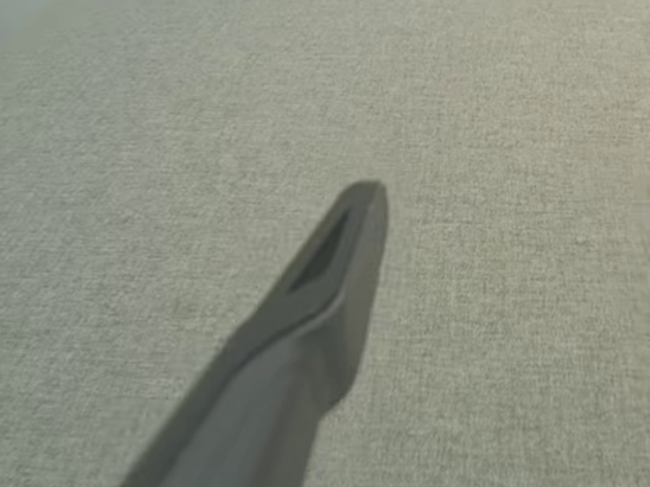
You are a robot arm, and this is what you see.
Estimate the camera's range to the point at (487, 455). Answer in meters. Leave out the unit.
0.178

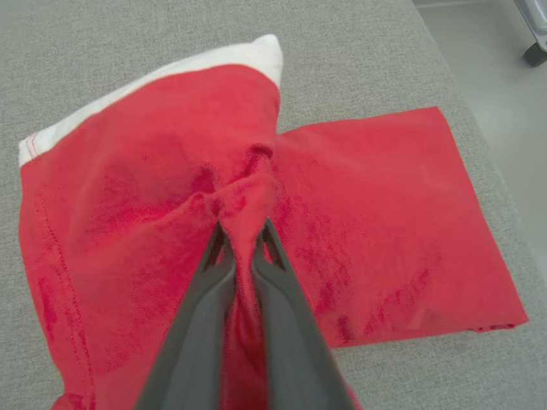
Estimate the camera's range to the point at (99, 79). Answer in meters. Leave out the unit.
0.223

